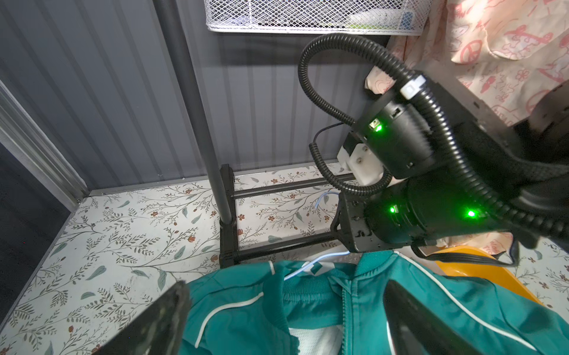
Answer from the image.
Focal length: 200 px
Tell me: pixel 125,191 or pixel 307,287, which is nearer the camera?
Answer:
pixel 307,287
Work out how far pixel 276,48 is from pixel 429,292.
Answer:
48.7 cm
Is pixel 276,48 less than 77 cm from the camera? Answer yes or no.
Answer:
yes
Straight-line distance, pixel 481,32 to pixel 395,332?
Answer:
40.8 cm
depth from camera for pixel 429,292
Answer:
21.7 cm
the camera and pixel 481,32 less than 50 cm apart? Answer yes or no.
Answer:
yes
